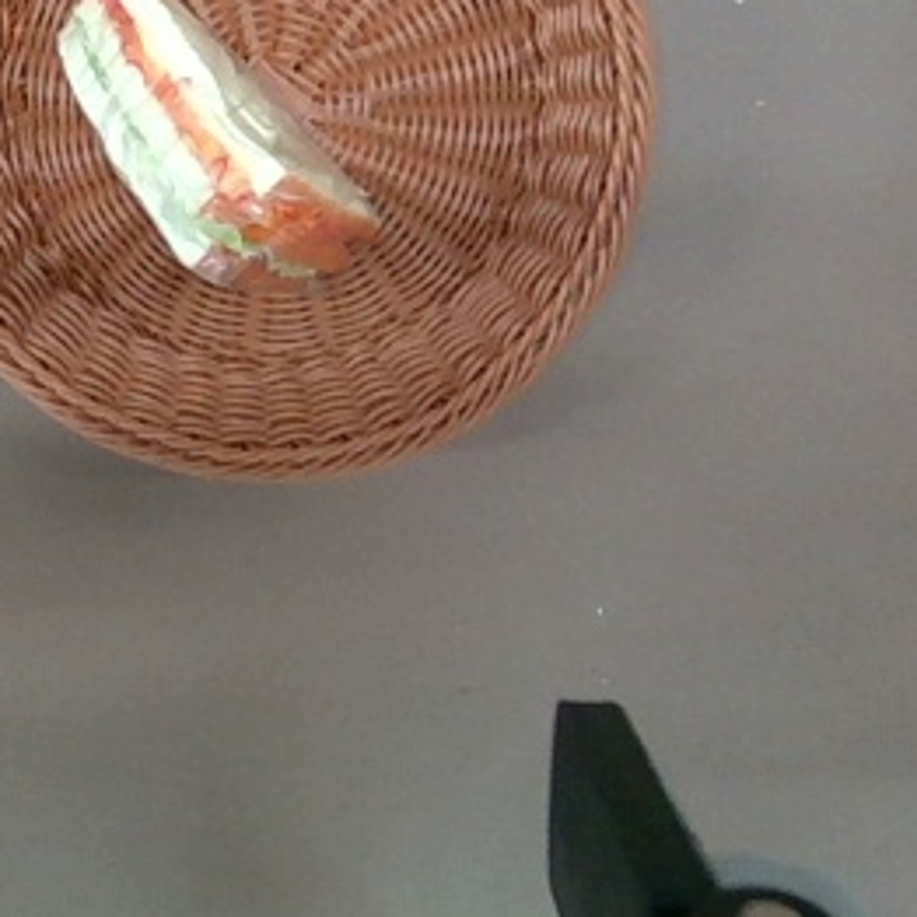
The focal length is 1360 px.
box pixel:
not in the image
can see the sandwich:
yes
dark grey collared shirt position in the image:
not visible
